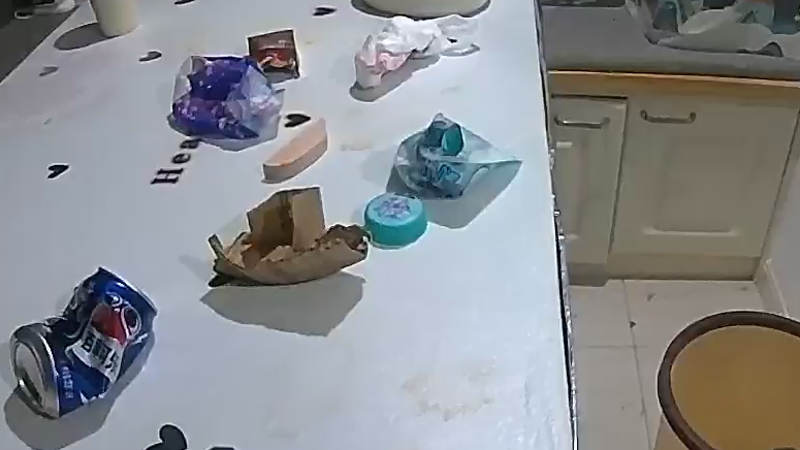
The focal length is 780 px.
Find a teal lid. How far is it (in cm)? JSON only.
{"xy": [394, 218], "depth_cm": 59.2}
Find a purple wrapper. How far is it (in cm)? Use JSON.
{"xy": [222, 99], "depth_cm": 70.4}
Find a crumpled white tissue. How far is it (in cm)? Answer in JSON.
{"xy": [403, 47], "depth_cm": 78.4}
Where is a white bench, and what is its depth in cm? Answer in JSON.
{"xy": [403, 412], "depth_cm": 46.9}
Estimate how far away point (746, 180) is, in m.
1.515
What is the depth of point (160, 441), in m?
0.442
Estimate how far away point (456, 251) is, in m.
0.586
